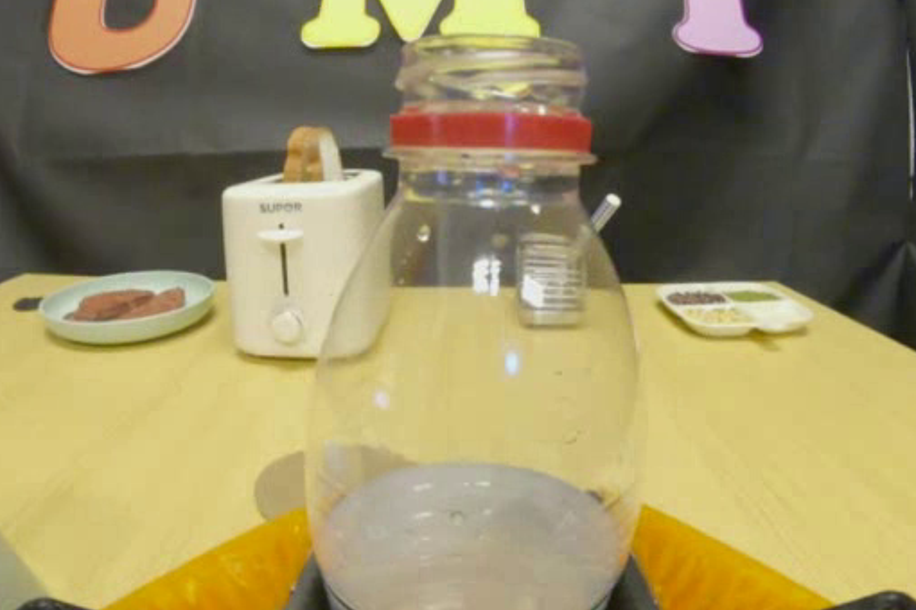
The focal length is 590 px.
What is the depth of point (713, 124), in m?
0.772
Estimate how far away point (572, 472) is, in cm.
8.7
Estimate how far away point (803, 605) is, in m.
0.078
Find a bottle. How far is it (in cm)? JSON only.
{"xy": [475, 375], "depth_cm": 8.5}
